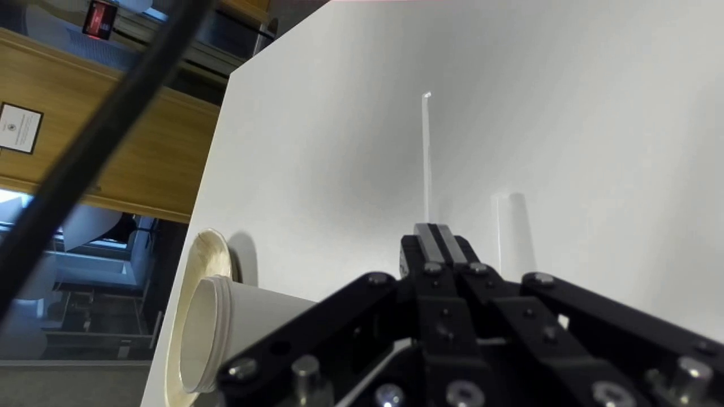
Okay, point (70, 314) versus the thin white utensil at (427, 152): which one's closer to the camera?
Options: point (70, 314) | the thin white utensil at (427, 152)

the thin white utensil at (427, 152)

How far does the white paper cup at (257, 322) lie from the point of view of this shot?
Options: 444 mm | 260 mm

260 mm

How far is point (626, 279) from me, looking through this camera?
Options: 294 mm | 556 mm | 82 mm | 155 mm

155 mm

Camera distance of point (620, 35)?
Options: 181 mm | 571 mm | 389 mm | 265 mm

181 mm

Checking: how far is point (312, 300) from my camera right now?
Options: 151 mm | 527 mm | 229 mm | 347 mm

347 mm

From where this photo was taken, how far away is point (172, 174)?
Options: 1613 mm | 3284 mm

3284 mm

